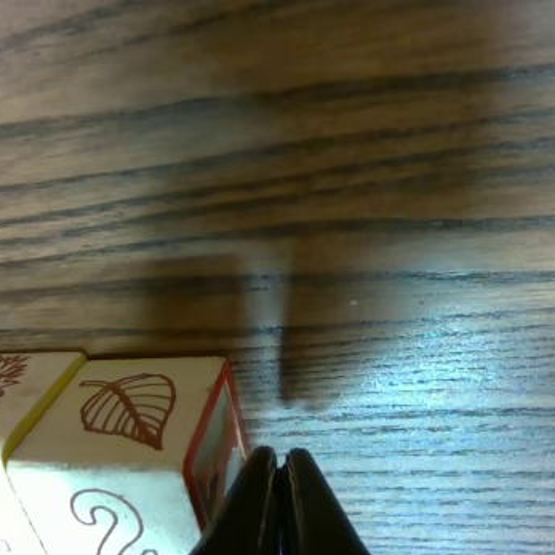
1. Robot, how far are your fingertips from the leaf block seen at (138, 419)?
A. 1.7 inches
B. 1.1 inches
B.
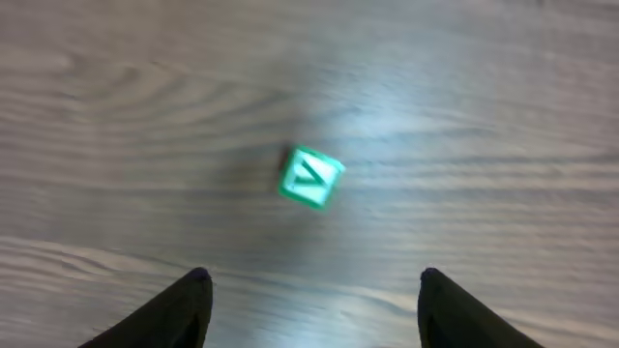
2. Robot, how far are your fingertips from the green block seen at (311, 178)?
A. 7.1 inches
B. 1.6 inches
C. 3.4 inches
C.
